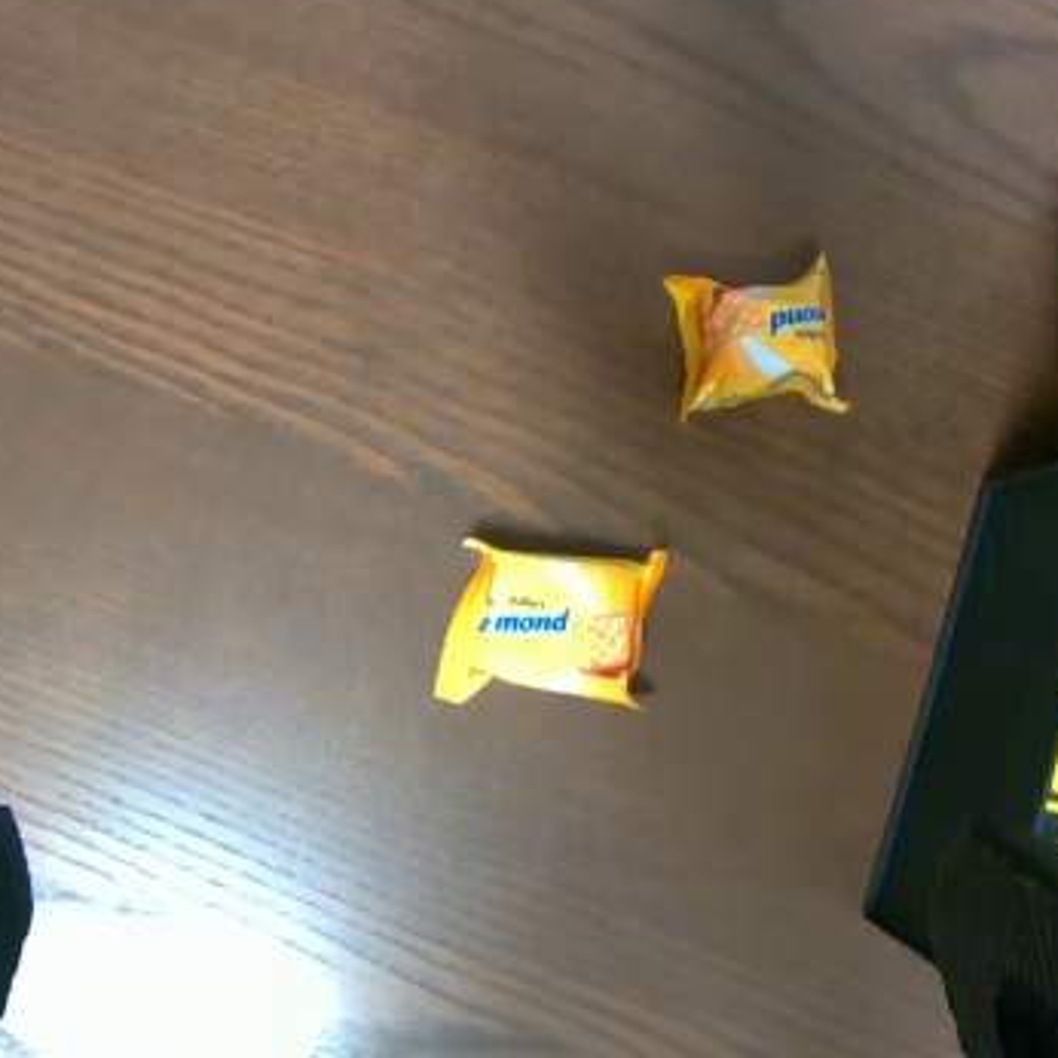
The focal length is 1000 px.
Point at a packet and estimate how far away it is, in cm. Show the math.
Position in the image: (545, 631)
Endpoints: (455, 620), (641, 632)
Span in the image = sqrt((641 - 455)^2 + (632 - 620)^2) = 186 px
Real span ≈ 6.9 cm
Depth = focal length * real span / span in the image = 1000 * 6.9 / 186 = 37.1 cm
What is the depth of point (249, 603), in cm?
38.3
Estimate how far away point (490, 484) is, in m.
0.40
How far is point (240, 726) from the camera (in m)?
0.38
